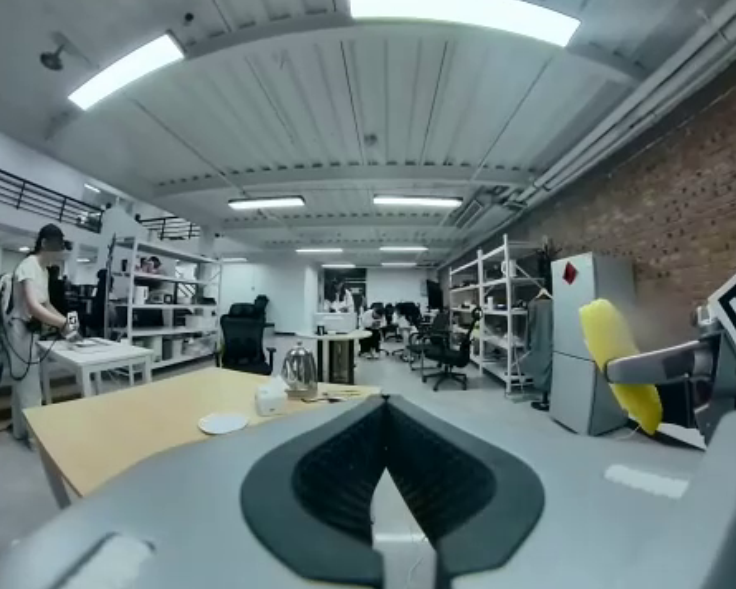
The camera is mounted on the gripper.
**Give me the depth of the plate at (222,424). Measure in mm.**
656 millimeters

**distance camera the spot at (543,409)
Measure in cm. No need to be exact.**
213 centimeters

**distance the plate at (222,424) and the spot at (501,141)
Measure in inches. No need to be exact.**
123 inches

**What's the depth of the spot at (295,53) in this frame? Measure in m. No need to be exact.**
1.26 meters

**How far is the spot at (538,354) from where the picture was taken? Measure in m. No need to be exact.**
2.20 meters

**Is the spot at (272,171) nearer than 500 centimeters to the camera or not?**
yep

